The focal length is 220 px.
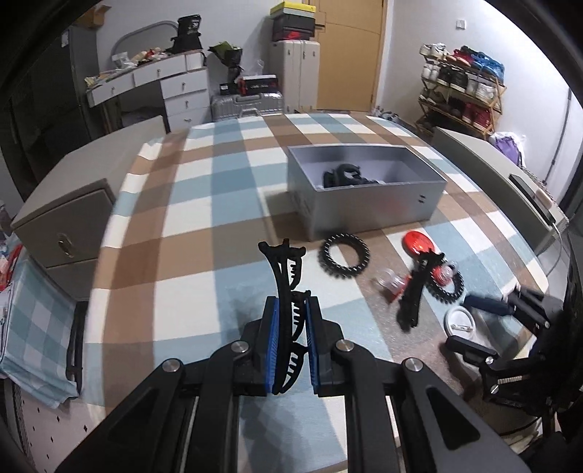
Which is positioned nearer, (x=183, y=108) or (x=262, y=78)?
(x=262, y=78)

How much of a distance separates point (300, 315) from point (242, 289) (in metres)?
0.090

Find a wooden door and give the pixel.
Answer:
[350, 55]

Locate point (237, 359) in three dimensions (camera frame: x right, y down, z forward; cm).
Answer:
(-1.8, 3.7, 6.7)

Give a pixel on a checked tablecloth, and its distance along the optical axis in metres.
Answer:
(219, 204), 0.273 metres

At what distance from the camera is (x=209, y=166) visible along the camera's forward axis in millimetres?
338

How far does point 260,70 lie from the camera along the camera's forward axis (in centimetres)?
128.5

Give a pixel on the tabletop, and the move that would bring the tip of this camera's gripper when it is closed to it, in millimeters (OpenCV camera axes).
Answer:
(190,233), offset (-116, -52, 108)

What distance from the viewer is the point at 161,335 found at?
0.159 meters

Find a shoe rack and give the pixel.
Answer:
(463, 91)

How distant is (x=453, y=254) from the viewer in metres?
0.228

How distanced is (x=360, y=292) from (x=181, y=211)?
233 millimetres

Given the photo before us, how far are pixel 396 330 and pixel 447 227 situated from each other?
0.614 feet

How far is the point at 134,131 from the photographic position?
0.404 metres

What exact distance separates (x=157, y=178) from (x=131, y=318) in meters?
0.256

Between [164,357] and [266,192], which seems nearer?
[164,357]

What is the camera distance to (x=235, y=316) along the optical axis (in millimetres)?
177

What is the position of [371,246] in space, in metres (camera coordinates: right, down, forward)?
(0.086, -0.003, 0.232)

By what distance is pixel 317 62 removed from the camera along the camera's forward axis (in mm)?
1224

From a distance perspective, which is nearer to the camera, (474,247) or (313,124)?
(474,247)

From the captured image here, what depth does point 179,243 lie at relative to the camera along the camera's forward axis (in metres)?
0.228
